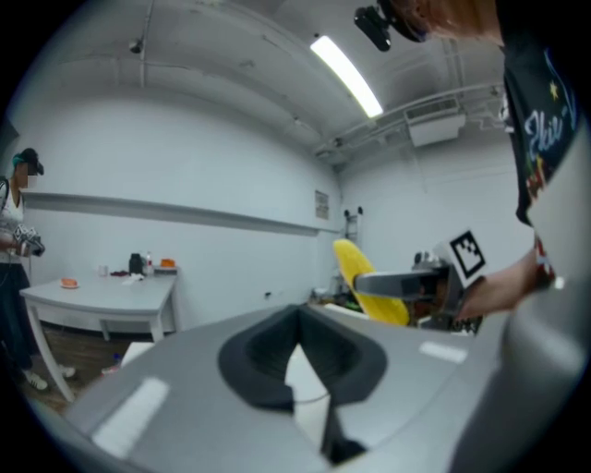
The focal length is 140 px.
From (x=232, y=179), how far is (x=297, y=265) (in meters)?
1.652

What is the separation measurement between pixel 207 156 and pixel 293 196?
4.483 feet

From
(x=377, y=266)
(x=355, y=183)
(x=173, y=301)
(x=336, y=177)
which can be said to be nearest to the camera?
(x=173, y=301)

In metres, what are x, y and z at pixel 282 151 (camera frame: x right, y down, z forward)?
(-0.245, -1.422, 2.115)

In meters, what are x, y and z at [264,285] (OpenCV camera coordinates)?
(-0.463, 0.697, 1.918)

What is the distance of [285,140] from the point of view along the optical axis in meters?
2.183

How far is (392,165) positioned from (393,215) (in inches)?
40.31

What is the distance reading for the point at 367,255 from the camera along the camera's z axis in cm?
267.3

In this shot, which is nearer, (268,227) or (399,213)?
(268,227)

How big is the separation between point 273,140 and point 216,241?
1.798 meters

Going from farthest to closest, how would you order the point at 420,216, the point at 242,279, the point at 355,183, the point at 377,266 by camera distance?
1. the point at 355,183
2. the point at 377,266
3. the point at 420,216
4. the point at 242,279

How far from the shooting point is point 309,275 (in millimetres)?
2530

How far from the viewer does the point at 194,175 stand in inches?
50.49

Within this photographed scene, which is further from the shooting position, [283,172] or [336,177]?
[336,177]

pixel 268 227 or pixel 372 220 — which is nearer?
pixel 268 227

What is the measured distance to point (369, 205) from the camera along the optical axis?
267.0 cm

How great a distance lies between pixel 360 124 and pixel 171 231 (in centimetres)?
295.8

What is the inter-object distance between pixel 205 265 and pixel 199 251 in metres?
0.172

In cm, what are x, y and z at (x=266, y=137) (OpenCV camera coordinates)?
(-48.2, -158.6, 191.5)

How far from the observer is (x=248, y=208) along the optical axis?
1726mm

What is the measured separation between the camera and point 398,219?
7.352ft

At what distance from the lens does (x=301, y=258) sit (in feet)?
7.932

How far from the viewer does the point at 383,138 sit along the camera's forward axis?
2117mm
